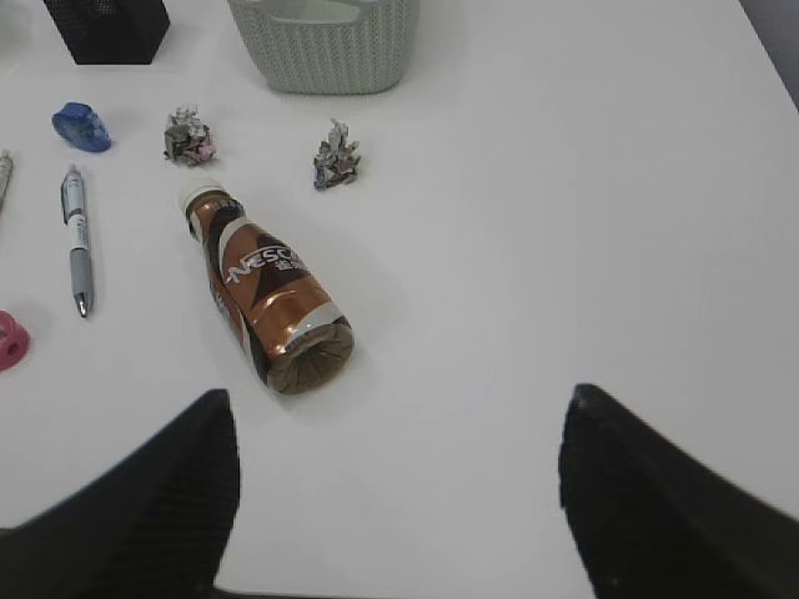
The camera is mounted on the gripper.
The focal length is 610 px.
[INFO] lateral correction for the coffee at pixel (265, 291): Left
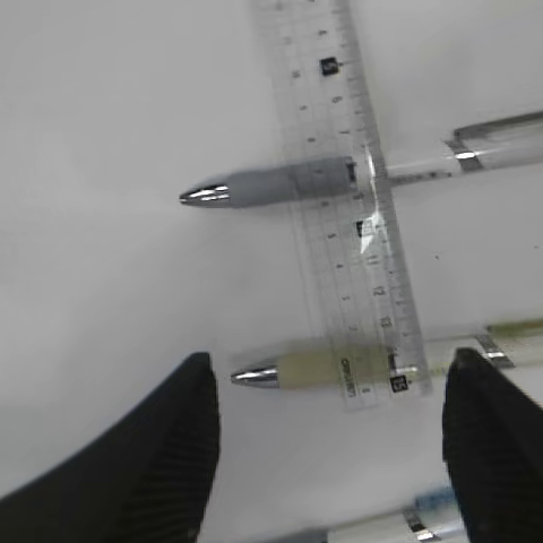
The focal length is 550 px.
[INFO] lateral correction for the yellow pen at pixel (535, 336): Right
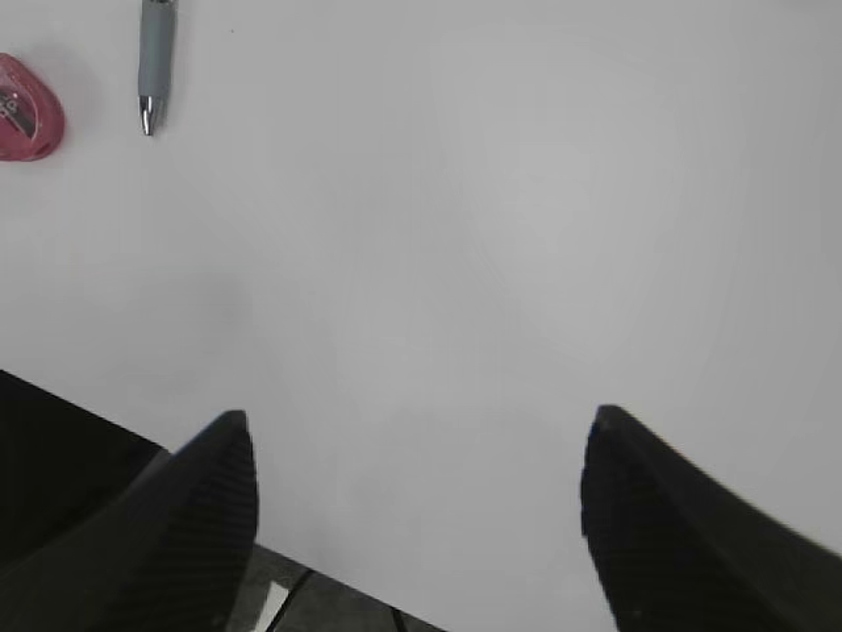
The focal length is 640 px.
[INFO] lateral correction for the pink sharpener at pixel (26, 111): Left
